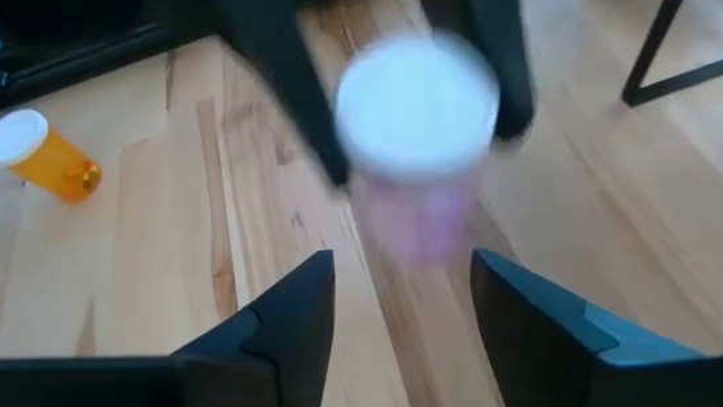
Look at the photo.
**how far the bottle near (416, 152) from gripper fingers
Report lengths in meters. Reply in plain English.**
Distance from the claw tips to the bottle near (416, 152) is estimated at 0.033 m.

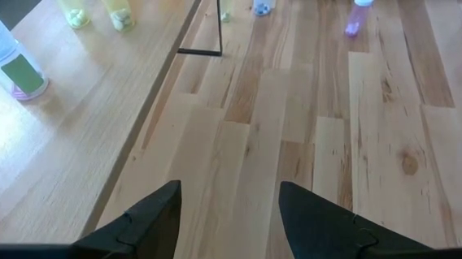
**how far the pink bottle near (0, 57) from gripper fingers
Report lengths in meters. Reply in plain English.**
Distance from the claw tips to the pink bottle near (0, 57) is estimated at 0.205 m.

